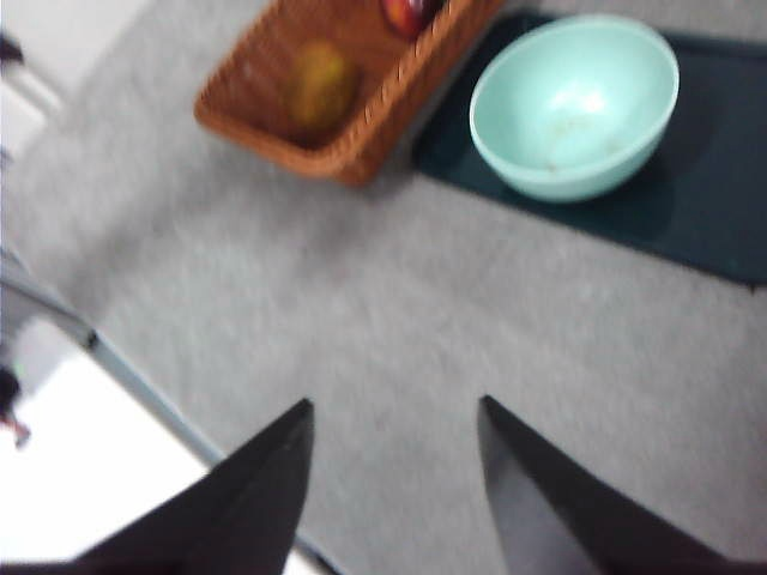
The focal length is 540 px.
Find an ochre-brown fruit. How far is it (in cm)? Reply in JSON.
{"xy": [318, 83], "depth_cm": 43.4}
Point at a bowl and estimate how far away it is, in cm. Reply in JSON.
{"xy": [573, 106], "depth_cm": 38.5}
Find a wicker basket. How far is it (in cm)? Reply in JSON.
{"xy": [361, 131], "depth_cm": 37.7}
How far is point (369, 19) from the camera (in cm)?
51.7
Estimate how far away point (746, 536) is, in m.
0.251
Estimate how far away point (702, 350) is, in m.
0.293
